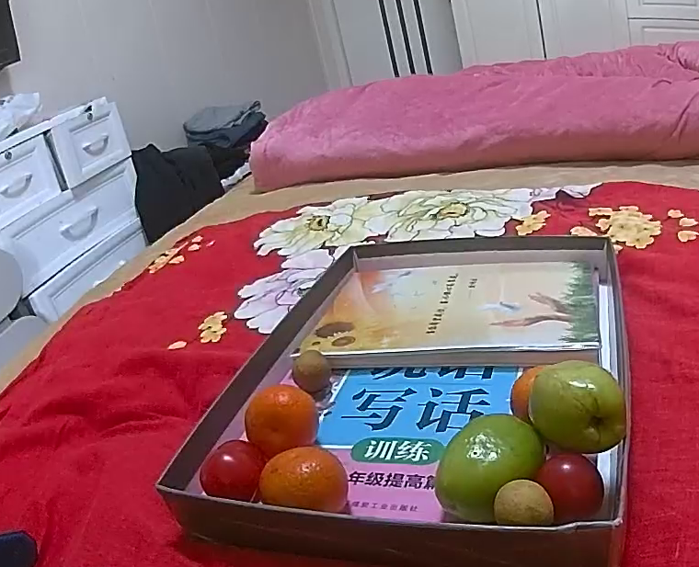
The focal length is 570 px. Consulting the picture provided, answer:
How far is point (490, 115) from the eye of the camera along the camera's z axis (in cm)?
80.6

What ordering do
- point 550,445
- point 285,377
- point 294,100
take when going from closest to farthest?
point 550,445 < point 285,377 < point 294,100

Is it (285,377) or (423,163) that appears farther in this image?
(423,163)

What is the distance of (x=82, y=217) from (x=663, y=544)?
1.64 m

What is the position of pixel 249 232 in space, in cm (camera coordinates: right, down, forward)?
(-12.2, -6.5, 68.7)

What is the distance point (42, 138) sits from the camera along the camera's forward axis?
139.7 centimetres

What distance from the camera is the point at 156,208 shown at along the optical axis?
1.72 metres

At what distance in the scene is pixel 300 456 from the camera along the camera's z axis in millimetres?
250

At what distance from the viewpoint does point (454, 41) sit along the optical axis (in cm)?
316.0

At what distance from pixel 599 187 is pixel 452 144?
0.29m

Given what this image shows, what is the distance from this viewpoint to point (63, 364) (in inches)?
20.03

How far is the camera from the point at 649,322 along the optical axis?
335mm

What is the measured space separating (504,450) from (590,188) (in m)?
0.42

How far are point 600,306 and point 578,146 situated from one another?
45.5 centimetres

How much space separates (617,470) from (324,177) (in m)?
0.77

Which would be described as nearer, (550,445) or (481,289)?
(550,445)

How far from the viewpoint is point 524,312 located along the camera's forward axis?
1.220 ft

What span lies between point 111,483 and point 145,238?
4.914ft

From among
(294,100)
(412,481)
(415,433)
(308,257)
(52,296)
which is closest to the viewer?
(412,481)

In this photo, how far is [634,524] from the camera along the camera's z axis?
199 millimetres

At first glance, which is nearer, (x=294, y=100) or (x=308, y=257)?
(x=308, y=257)

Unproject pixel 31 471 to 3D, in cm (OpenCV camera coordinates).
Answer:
(-24.9, 12.0, 36.7)

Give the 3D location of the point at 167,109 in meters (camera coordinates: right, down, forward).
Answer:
(-0.806, -0.797, 2.328)
